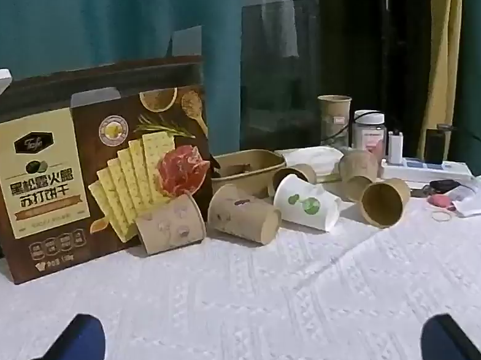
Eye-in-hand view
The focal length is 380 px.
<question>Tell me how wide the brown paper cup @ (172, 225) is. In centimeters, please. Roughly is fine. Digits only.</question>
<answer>6</answer>
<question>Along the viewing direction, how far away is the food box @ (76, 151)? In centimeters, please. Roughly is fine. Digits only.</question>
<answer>44</answer>
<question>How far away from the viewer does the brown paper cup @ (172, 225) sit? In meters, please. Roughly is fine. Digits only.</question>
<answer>0.50</answer>
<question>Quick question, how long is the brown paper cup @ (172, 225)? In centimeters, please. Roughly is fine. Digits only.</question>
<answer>9</answer>
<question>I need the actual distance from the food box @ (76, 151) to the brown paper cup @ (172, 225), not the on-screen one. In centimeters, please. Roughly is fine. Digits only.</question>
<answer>16</answer>
